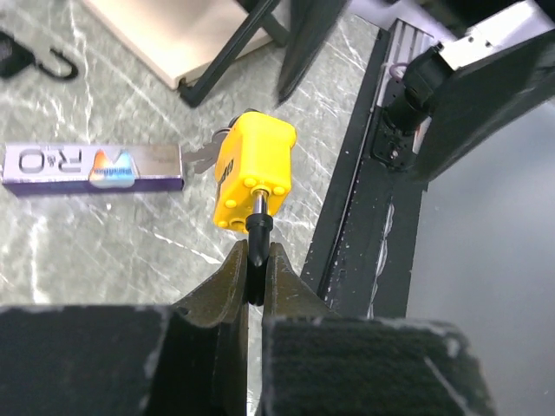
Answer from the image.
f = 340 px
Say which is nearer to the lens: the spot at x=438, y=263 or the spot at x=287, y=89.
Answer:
the spot at x=287, y=89
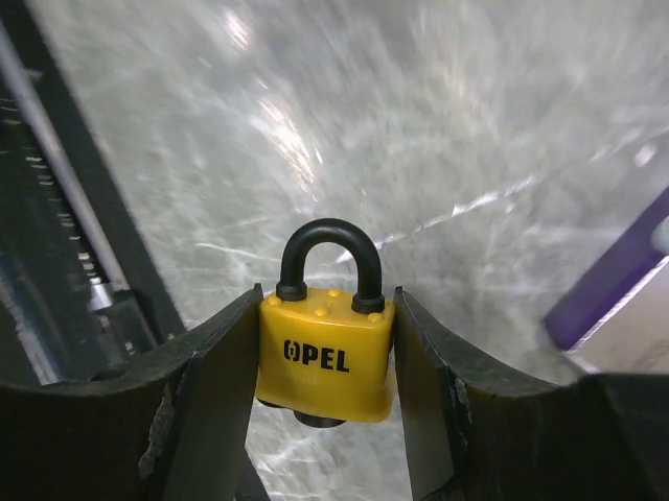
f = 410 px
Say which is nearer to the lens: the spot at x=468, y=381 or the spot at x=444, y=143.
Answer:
the spot at x=468, y=381
